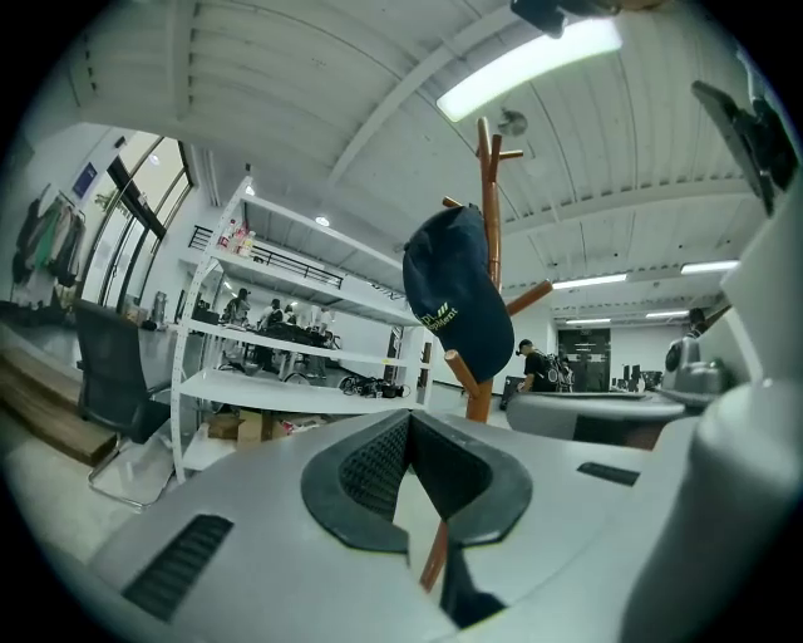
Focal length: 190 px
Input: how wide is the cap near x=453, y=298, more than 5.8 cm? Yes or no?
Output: Yes.
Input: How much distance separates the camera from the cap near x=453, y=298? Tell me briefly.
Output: Seen from the camera, the cap near x=453, y=298 lies at a depth of 22.6 cm.
